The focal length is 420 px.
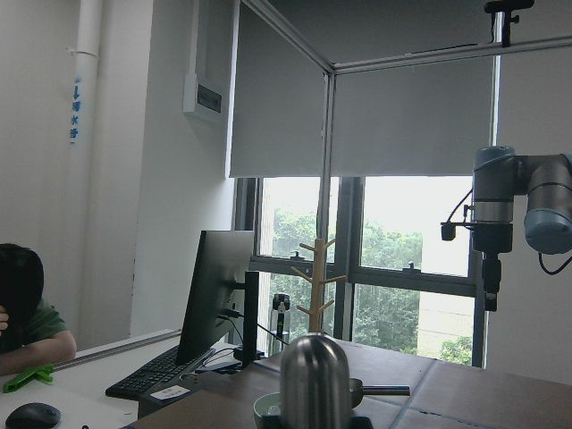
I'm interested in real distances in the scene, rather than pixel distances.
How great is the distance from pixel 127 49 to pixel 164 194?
34.05 inches

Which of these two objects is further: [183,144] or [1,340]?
[183,144]

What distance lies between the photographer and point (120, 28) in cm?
244.9

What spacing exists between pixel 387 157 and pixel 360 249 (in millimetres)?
671

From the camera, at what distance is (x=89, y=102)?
243.6 cm

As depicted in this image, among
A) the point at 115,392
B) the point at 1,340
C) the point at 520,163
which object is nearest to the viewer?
the point at 520,163

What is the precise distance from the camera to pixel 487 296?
2.652 ft

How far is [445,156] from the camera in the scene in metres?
2.450

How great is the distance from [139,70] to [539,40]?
199.4 cm

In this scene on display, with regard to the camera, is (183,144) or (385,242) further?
(385,242)

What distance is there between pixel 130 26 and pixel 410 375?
237.1 cm

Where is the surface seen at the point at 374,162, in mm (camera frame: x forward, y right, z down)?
(2634, 560, -347)

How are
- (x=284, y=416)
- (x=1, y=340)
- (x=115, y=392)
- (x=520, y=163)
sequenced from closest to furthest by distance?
(x=284, y=416) → (x=520, y=163) → (x=115, y=392) → (x=1, y=340)

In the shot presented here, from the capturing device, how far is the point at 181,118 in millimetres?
2628

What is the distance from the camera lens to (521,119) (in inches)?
88.19

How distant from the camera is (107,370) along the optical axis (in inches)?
50.05

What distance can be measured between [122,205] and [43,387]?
1.406 m

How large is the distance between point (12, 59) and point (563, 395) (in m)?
2.935

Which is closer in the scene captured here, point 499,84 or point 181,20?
point 499,84

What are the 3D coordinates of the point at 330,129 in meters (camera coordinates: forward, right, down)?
(1.440, 0.152, -0.304)

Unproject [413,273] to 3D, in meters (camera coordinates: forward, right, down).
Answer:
(2.716, 0.828, 0.367)

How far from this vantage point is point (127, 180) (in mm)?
2381

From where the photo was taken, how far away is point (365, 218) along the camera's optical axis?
2890 millimetres
